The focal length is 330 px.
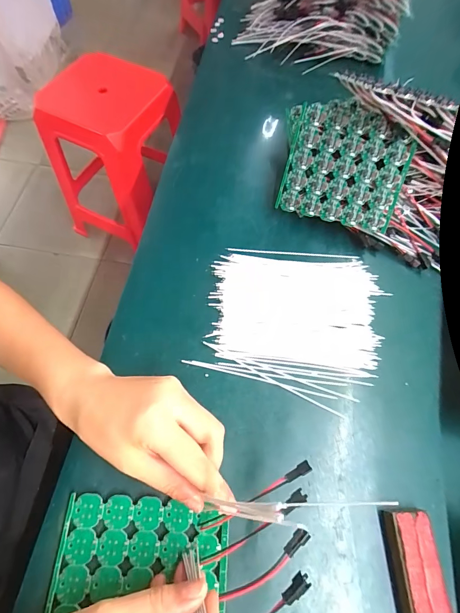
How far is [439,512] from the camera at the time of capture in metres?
0.27

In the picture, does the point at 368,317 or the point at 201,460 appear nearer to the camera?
the point at 201,460

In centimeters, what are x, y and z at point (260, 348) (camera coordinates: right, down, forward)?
(2.9, 4.0, 31.7)

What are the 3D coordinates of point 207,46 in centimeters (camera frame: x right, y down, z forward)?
(-3.7, -42.8, 54.6)

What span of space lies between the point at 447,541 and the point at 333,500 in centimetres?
9.2

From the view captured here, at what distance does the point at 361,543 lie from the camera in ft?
0.84

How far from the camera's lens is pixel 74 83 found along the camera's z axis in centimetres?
81.3

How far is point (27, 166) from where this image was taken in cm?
132.6

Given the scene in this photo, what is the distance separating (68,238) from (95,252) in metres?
0.13

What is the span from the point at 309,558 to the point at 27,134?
5.532 feet

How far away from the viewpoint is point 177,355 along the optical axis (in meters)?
0.31

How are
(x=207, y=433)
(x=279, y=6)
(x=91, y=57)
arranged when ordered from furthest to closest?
1. (x=91, y=57)
2. (x=279, y=6)
3. (x=207, y=433)

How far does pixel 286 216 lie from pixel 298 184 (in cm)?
3.6

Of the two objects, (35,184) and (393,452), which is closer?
(393,452)

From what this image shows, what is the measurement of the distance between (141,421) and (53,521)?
0.12 meters

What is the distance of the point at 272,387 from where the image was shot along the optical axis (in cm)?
30.2

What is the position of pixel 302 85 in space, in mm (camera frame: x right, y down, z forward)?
(112, -343, 515)

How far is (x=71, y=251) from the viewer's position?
1166mm

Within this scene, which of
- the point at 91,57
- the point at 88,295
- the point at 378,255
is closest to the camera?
the point at 378,255

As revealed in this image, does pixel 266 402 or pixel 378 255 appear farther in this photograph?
pixel 378 255

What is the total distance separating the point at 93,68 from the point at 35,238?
0.62 m

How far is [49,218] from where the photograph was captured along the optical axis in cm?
122.8

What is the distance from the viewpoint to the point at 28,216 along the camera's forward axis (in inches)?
48.99
